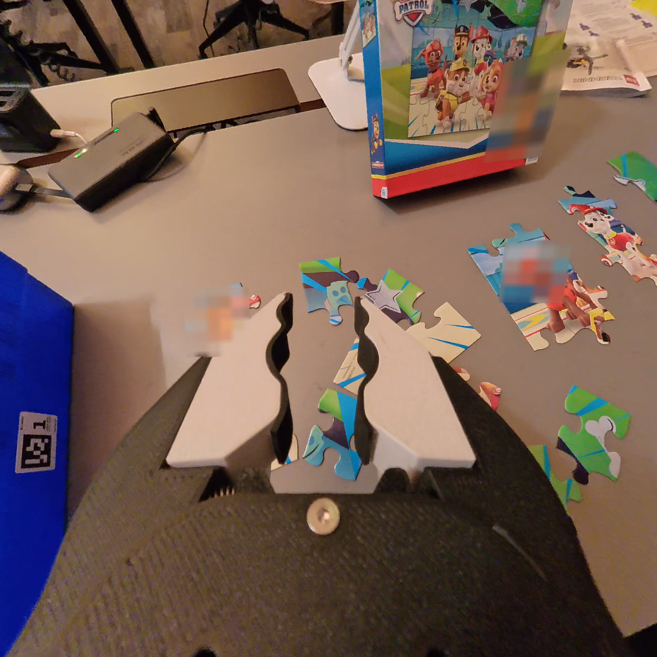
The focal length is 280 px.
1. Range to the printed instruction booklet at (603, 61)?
Approx. 0.40 meters.
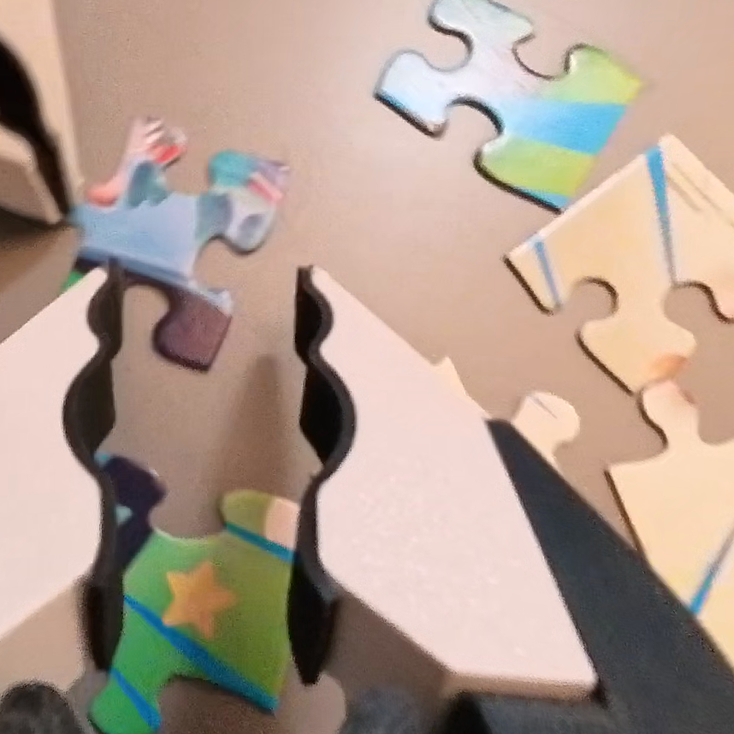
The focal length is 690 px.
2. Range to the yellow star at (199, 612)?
Approx. 0.15 meters.
